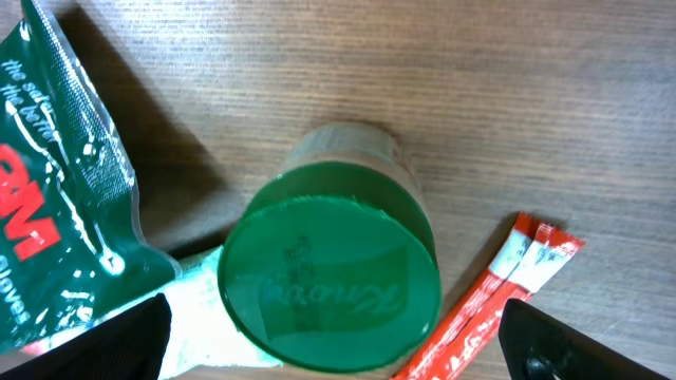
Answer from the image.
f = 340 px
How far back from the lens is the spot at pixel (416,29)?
14.6 cm.

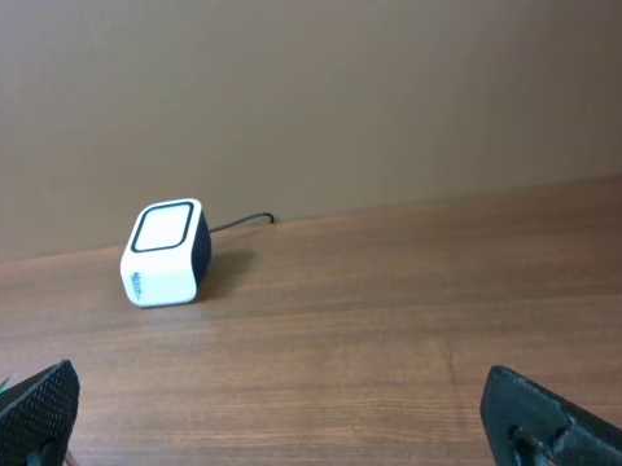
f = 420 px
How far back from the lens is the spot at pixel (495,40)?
52.2 cm.

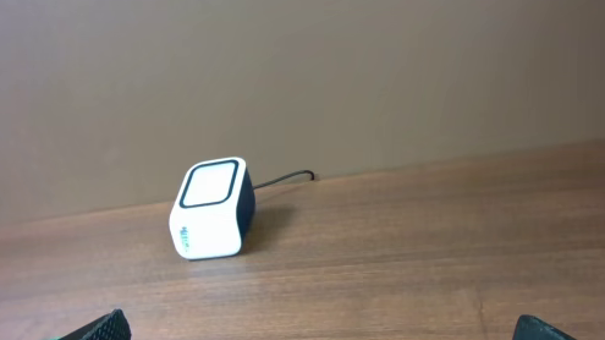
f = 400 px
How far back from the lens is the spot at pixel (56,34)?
61.8 cm.

